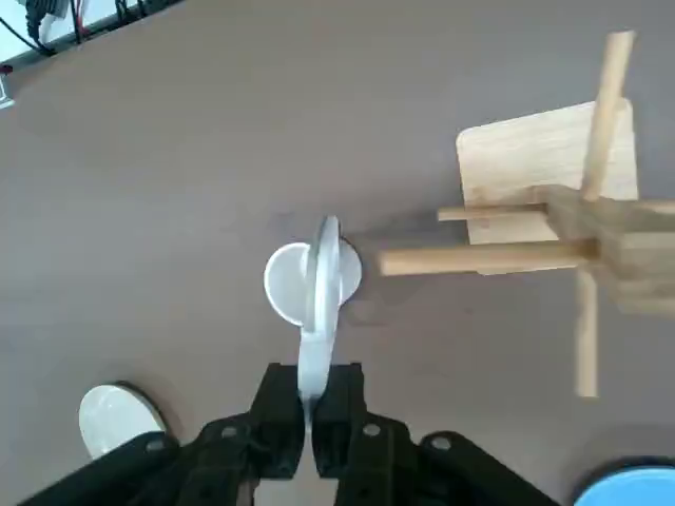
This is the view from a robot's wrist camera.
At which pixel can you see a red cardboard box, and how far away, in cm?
This image doesn't seem to have a red cardboard box in it.
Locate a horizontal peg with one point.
x=475, y=258
